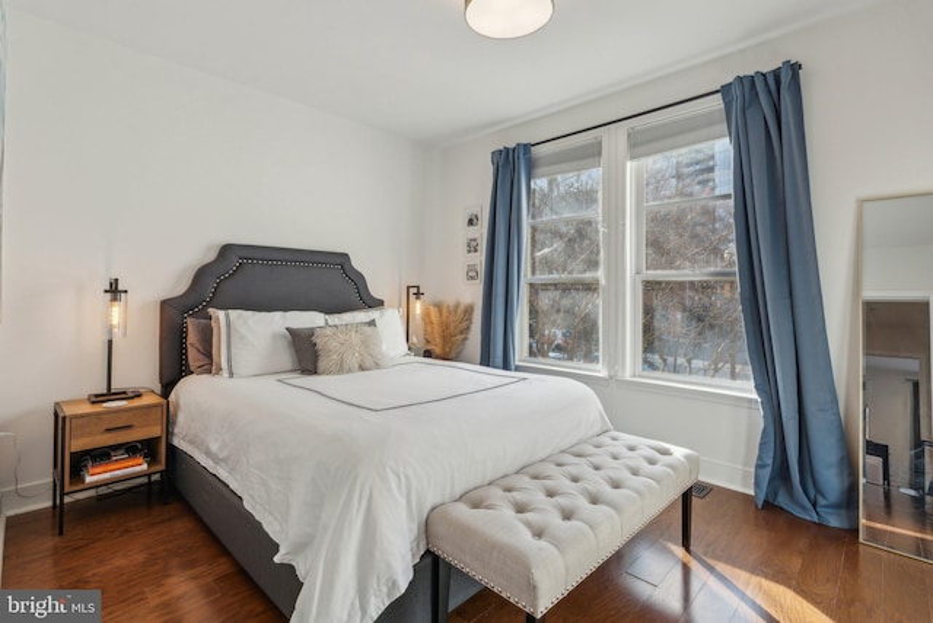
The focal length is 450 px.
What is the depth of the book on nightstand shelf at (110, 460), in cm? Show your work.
Endpoints: (80, 469), (147, 454)
Actual size ≈ 35.8 cm
Size in pixels = √((147 - 80)² + (469 - 454)²) = 69 px
Distance = focal length × actual size / size in pixels = 450 × 35.8 / 69 = 233.5 cm
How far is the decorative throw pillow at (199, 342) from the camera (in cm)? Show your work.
Endpoints: (199, 318), (199, 374)
Actual size ≈ 34.7 cm
Size in pixels = 374 - 318 = 56 px
Distance = focal length × actual size / size in pixels = 450 × 34.7 / 56 = 278.8 cm
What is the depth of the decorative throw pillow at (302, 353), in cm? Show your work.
Endpoints: (303, 327), (303, 374)
Actual size ≈ 28.8 cm
Size in pixels = 374 - 327 = 47 px
Distance = focal length × actual size / size in pixels = 450 × 28.8 / 47 = 275.7 cm
